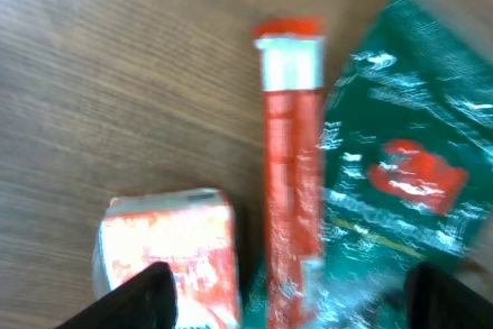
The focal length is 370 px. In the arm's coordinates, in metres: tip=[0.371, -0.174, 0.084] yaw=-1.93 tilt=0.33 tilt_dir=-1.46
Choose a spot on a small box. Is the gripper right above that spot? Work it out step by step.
Small box: at (166, 246)
Where the gripper would land: (238, 163)
Offset right in the picture: about -0.035 m
Offset up in the picture: about -0.025 m
Picture right, in the arm's axes = (cos(yaw), sin(yaw)) = (cos(-1.93), sin(-1.93)) = (-0.352, -0.936)
Picture up, in the arm's axes = (-sin(yaw), cos(yaw)) = (0.936, -0.352)
Move = offset right * picture right + offset up * picture up = -0.035 * (-0.352, -0.936) + (-0.025) * (0.936, -0.352) = (-0.011, 0.042) m
Target = tip + move = (0.371, -0.174) + (-0.011, 0.042) = (0.360, -0.132) m
Distance to move = sqrt((-0.011)^2 + 0.042^2) = 0.043 m
Lined up (within 0.02 m)? 0.043 >= 0.02, so no
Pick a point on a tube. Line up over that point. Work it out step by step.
Tube: at (290, 152)
Where the gripper would land: (238, 163)
Offset right in the picture: about 0.020 m
Offset up in the picture: about 0.012 m
Picture right, in the arm's axes = (cos(yaw), sin(yaw)) = (cos(-1.93), sin(-1.93)) = (-0.352, -0.936)
Picture up, in the arm's axes = (-sin(yaw), cos(yaw)) = (0.936, -0.352)
Move = offset right * picture right + offset up * picture up = 0.020 * (-0.352, -0.936) + 0.012 * (0.936, -0.352) = (0.004, -0.023) m
Target = tip + move = (0.371, -0.174) + (0.004, -0.023) = (0.375, -0.197) m
Distance to move = sqrt(0.004^2 + (-0.023)^2) = 0.023 m
Lined up already (within 0.02 m)? 0.023 >= 0.02, so no
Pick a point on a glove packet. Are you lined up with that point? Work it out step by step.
Glove packet: at (441, 163)
Where the gripper would land: (238, 163)
Offset right in the picture: about 0.105 m
Offset up in the picture: about -0.002 m
Picture right, in the arm's axes = (cos(yaw), sin(yaw)) = (cos(-1.93), sin(-1.93)) = (-0.352, -0.936)
Picture up, in the arm's axes = (-sin(yaw), cos(yaw)) = (0.936, -0.352)
Move = offset right * picture right + offset up * picture up = 0.105 * (-0.352, -0.936) + (-0.002) * (0.936, -0.352) = (-0.039, -0.098) m
Target = tip + move = (0.371, -0.174) + (-0.039, -0.098) = (0.332, -0.272) m
Distance to move = sqrt((-0.039)^2 + (-0.098)^2) = 0.105 m
Lined up (within 0.02 m)? 0.105 >= 0.02, so no
